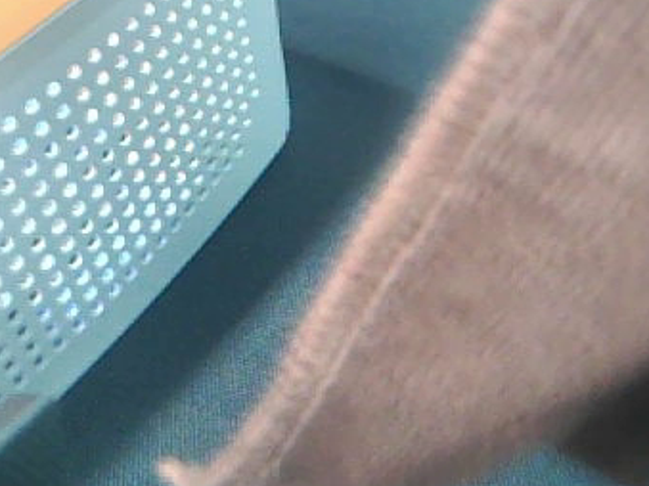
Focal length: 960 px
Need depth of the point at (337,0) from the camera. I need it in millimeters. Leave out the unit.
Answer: 599
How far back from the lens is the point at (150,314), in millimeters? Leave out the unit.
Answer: 451
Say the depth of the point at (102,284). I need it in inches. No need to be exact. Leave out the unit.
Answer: 15
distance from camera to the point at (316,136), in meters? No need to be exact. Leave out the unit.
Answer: 0.52
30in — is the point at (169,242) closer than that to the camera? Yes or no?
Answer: Yes
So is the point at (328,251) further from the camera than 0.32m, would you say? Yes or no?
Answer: Yes
